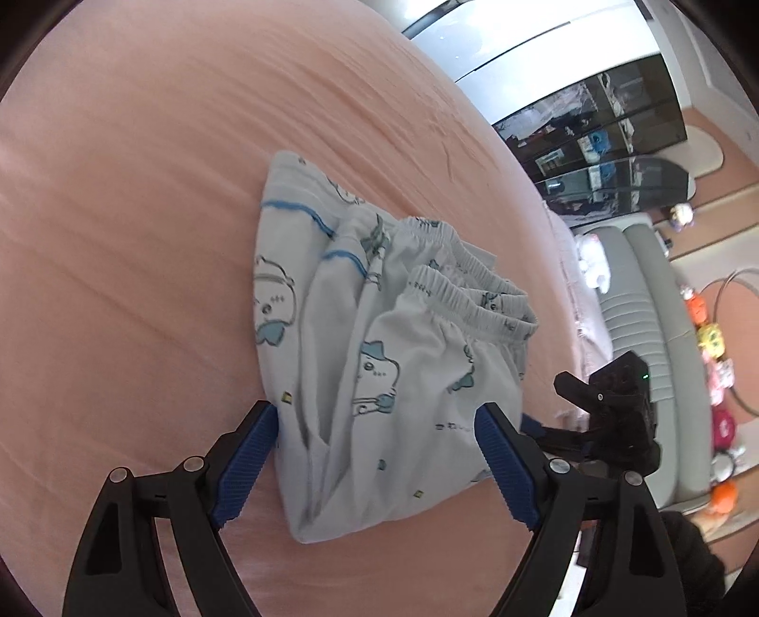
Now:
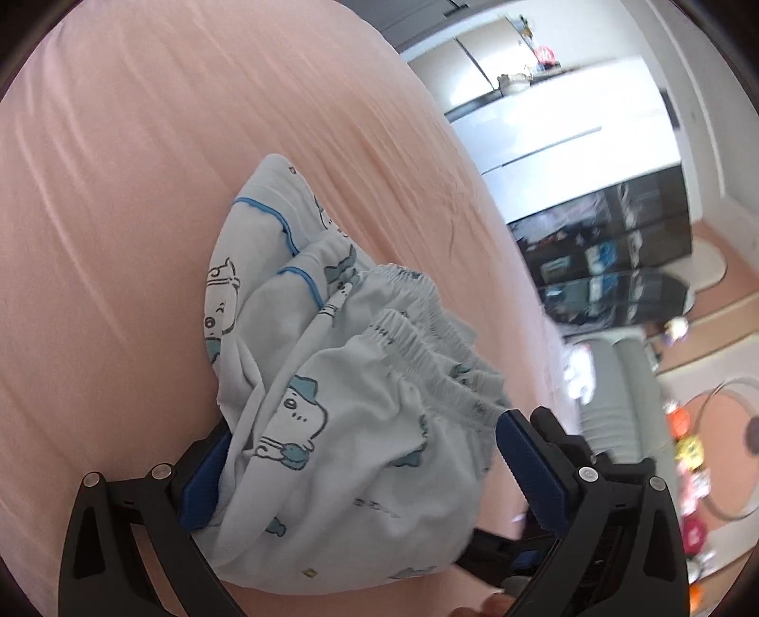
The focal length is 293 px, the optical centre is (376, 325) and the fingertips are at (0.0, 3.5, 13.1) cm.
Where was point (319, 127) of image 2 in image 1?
[301, 97]
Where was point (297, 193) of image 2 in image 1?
[313, 181]
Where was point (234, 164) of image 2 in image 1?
[243, 168]
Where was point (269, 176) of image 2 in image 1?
[284, 173]
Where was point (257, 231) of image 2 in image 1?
[293, 230]
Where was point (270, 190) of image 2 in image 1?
[290, 186]
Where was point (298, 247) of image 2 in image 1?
[331, 228]
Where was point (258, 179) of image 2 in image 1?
[275, 179]
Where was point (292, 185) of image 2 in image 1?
[307, 175]
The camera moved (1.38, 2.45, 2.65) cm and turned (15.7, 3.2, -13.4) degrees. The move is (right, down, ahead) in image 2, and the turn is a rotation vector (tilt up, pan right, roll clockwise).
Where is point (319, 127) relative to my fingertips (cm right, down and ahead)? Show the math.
In image 1: (301, 97)
Lens distortion: too large to triangulate
Depth by eye ≈ 22.6 cm
Right of the camera ≈ -5.3 cm
Down from the camera ≈ -18.6 cm
From the fingertips = (right, down, depth) − fingertips = (-5.3, -18.6, 22.6) − (0.0, 3.5, 13.1) = (-5.3, -22.1, 9.5) cm
Between the fingers? no
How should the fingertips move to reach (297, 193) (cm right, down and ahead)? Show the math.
In image 1: (313, 181)
Lens distortion: large, but it mostly cancels out here
With the camera's turn undone = (313, 181) rotated by (-15.7, -3.2, 13.4) degrees = (326, 258)
Disparity in y = 258 − 193 = 65 px
Pixels from centre = 258 − 325 = -67 px
Depth = (focal length × move down − pixels from centre × move ahead) / disparity = (293 × 2.45 − (-67) × 2.65) / 65 = (717.85 − (-177.55)) / 65 = 895.4 / 65 = 13.8 cm
Right of the camera ≈ -4.1 cm
Down from the camera ≈ -6.9 cm
From the fingertips = (right, down, depth) − fingertips = (-4.1, -6.9, 13.8) − (0.0, 3.5, 13.1) = (-4.1, -10.4, 0.7) cm
Between the fingers? no
